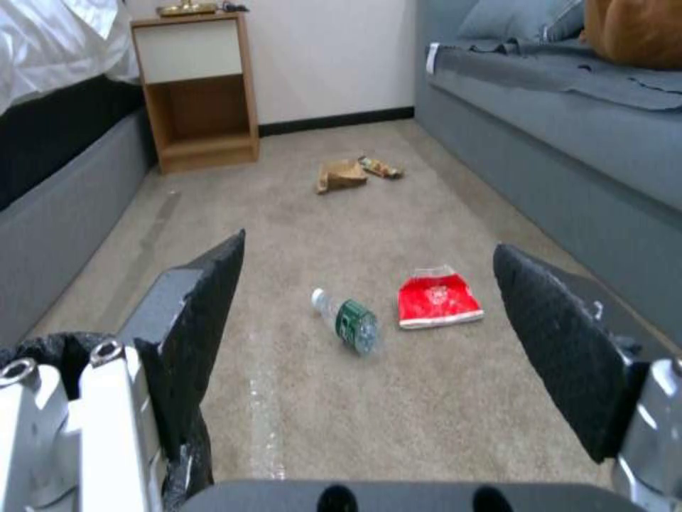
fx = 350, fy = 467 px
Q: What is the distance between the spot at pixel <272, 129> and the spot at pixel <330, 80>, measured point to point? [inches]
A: Approx. 13.9 inches.
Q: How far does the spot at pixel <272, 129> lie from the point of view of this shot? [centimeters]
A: Approx. 180.1 centimeters.
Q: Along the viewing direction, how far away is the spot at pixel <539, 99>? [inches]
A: Approx. 33.4 inches.
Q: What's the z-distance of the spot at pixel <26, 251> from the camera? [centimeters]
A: Approx. 74.4 centimeters.
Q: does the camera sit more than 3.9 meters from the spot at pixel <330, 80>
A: No.
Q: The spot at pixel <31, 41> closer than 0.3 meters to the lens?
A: No.
